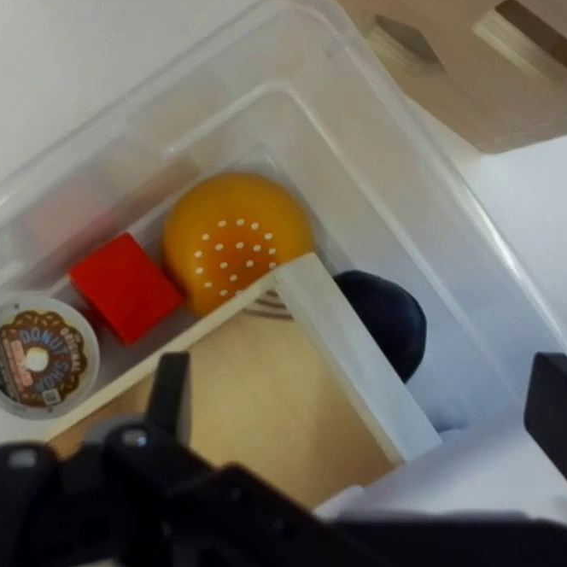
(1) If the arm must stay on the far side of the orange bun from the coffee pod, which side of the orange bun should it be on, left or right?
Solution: right
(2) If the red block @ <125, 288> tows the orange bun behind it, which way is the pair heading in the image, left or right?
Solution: left
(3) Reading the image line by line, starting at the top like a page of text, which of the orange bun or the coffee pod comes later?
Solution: the coffee pod
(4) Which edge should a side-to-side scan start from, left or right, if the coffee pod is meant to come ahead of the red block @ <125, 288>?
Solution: left
